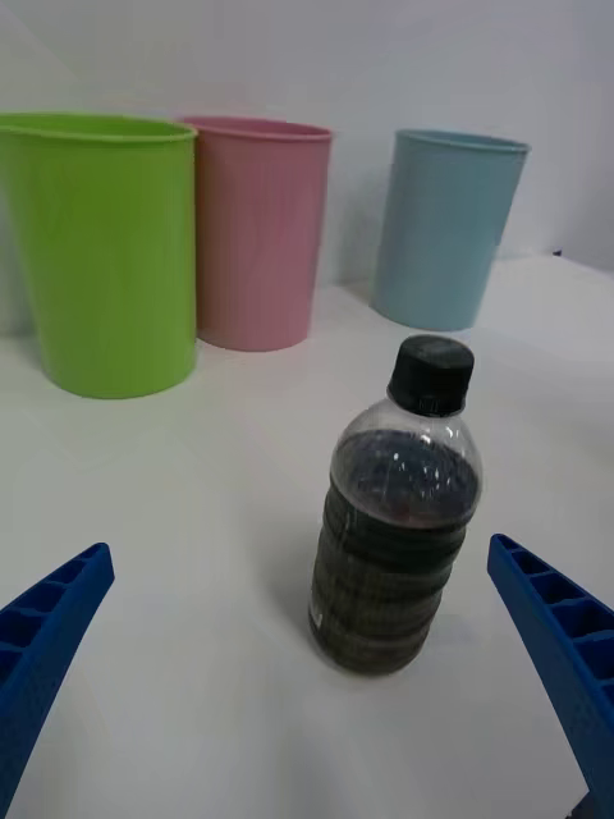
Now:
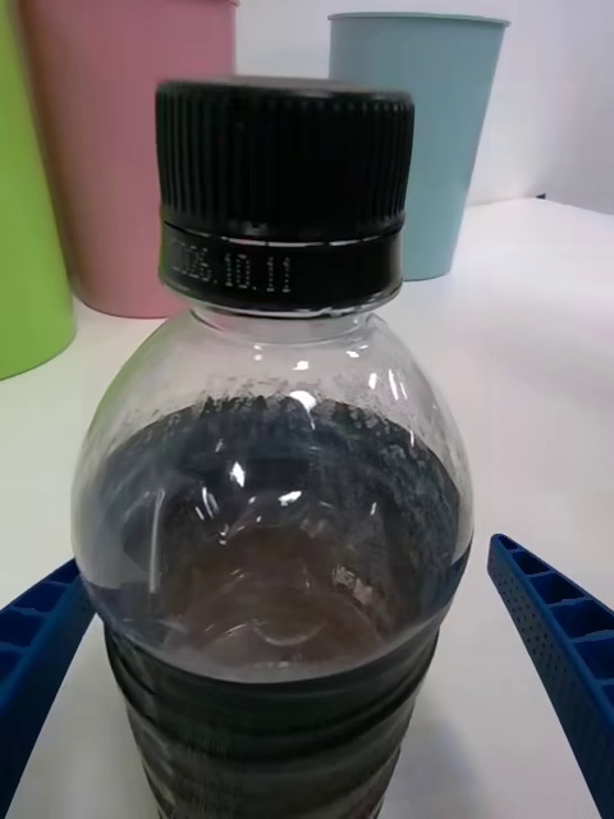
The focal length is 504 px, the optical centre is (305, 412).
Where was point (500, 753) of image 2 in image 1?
[489, 627]
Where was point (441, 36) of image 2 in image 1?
[479, 160]
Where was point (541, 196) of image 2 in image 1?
[557, 253]
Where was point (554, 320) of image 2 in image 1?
[554, 372]
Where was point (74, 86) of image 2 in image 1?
[222, 196]
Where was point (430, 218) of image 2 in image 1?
[462, 285]
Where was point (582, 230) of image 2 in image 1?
[590, 290]
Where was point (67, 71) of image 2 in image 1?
[218, 186]
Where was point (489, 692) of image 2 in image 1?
[485, 601]
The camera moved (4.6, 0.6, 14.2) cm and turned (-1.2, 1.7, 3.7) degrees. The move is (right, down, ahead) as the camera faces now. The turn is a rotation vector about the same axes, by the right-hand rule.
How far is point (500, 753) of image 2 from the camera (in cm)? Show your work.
In image 1: (489, 627)
Lens distortion: small
With the camera's turn undone = (489, 627) rotated by (1.2, -1.7, -3.7) degrees = (484, 601)
Parallax in y = 601 - 753 = -152 px
Pixels from centre = 601 - 412 = 189 px
Depth = (focal length * move down - pixels from centre * move ahead) / parallax = (504 * 0.6 - 189 * 14.2) / (-152) = (302.4 - 2683.8) / (-152) = -2381.4 / (-152) = 15.7 cm
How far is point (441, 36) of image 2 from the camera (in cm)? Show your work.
In image 1: (479, 160)
Lens distortion: small
With the camera's turn undone = (479, 160) rotated by (1.2, -1.7, -3.7) degrees = (447, 139)
Parallax in y = 139 - 36 = 103 px
Pixels from centre = 139 - 412 = -273 px
Depth = (focal length * move down - pixels from centre * move ahead) / parallax = (504 * 0.6 - (-273) * 14.2) / 103 = (302.4 - (-3876.6)) / 103 = 4179 / 103 = 40.6 cm
